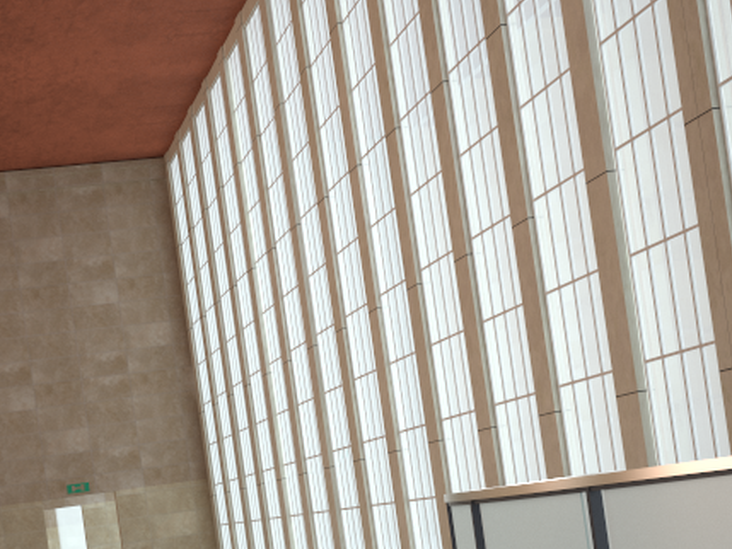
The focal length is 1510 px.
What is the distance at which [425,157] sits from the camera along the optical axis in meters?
33.2

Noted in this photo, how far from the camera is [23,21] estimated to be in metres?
45.7

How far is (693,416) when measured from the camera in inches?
896

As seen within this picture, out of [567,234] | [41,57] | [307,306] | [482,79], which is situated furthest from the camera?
[41,57]

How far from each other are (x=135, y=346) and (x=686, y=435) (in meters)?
42.2

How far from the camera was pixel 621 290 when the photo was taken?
24.4 metres

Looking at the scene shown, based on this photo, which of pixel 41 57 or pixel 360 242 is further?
pixel 41 57

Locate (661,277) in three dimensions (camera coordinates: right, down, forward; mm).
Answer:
(4427, 79, 23461)

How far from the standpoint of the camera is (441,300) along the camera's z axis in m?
33.0

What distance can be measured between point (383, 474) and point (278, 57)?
1314 cm

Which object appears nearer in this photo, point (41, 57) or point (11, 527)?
point (41, 57)

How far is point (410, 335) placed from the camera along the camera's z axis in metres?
35.2

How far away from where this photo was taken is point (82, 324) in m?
62.2

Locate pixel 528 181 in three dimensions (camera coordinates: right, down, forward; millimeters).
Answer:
(2870, -1611, 27901)

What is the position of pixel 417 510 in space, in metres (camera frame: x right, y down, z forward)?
(1.24, 5.60, 35.79)

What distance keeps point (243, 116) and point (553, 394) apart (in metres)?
24.6

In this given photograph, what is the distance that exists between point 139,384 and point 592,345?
38.9m

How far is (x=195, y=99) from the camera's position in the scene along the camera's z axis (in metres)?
56.7

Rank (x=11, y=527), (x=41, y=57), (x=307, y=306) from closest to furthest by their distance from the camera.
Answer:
(x=307, y=306)
(x=41, y=57)
(x=11, y=527)

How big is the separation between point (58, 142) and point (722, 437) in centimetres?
4181

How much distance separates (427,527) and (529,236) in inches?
394

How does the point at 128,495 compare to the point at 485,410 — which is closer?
the point at 485,410

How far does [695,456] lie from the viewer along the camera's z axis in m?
22.7
